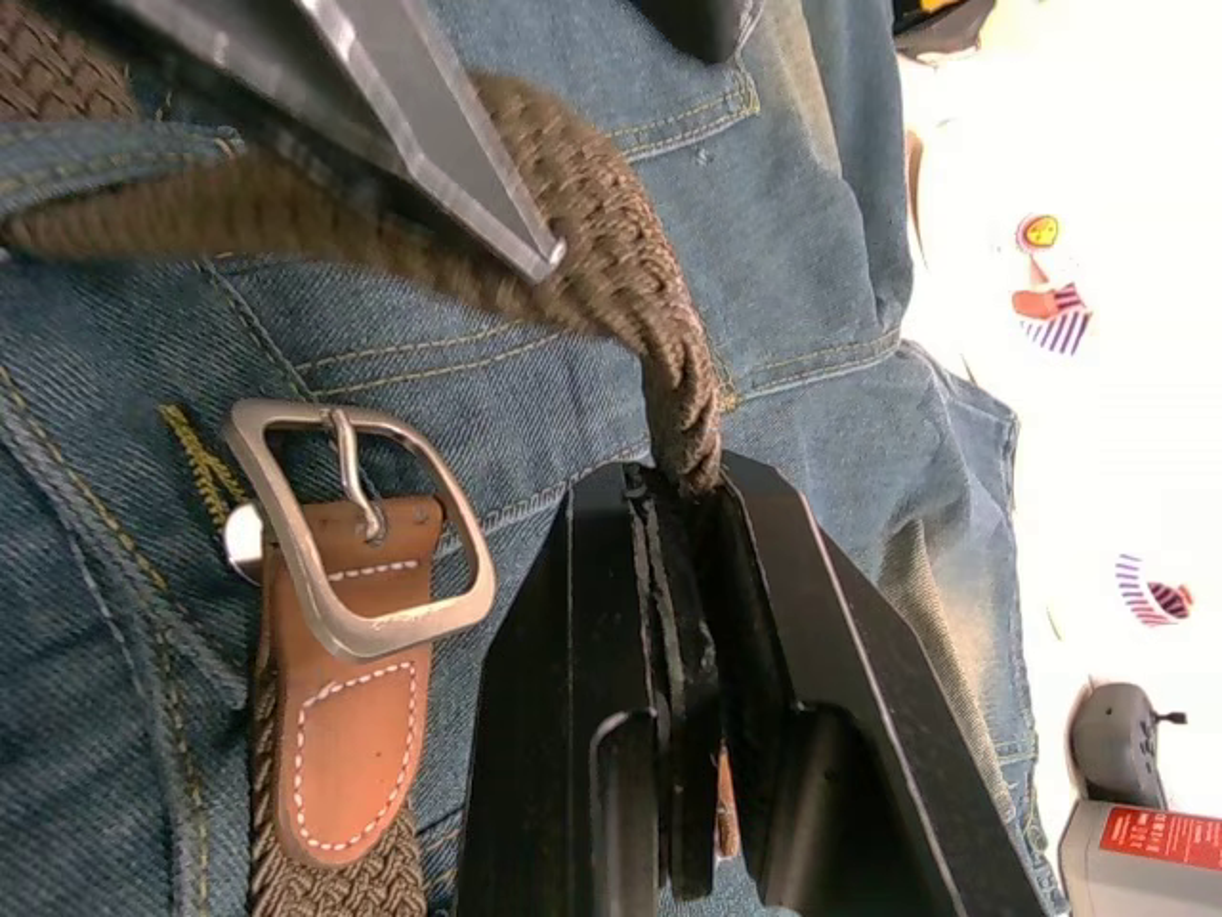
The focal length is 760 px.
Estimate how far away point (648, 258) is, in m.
0.07
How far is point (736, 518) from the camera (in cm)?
7.4
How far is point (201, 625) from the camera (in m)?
0.11
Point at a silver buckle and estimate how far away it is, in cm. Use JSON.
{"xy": [354, 639], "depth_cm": 10.8}
